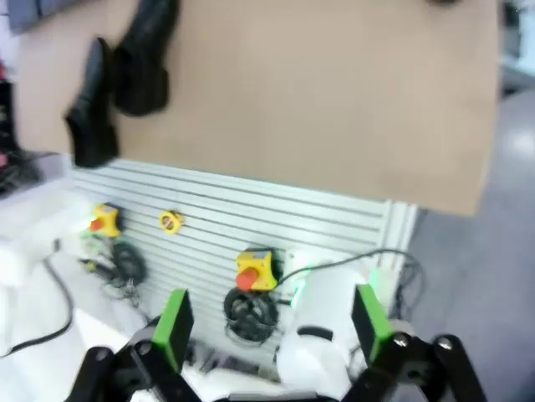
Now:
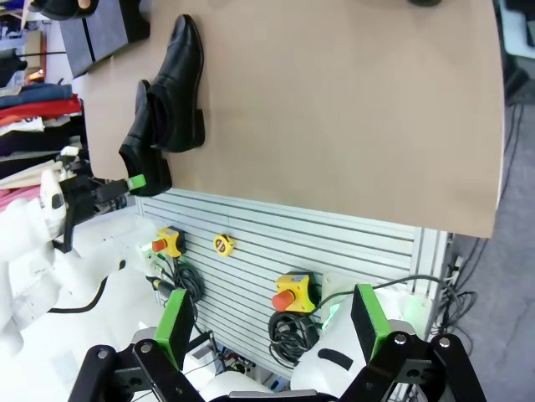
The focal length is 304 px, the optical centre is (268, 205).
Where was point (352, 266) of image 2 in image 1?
[316, 241]
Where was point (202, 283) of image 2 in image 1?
[145, 264]
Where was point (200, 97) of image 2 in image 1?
[167, 58]
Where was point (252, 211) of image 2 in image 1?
[207, 185]
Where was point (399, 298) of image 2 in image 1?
[366, 272]
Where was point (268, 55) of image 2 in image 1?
[259, 20]
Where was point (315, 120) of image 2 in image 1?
[307, 92]
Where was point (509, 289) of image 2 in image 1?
[443, 262]
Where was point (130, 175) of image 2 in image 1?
[77, 143]
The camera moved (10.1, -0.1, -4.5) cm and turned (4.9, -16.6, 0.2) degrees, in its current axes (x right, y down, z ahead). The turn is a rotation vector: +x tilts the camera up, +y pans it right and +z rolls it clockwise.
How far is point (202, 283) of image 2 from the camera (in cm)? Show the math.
In image 1: (145, 264)
Lens distortion: too large to triangulate
Depth ~ 97.5 cm
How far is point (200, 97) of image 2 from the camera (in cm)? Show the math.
In image 1: (167, 58)
Lens distortion: too large to triangulate
Depth ~ 56.2 cm
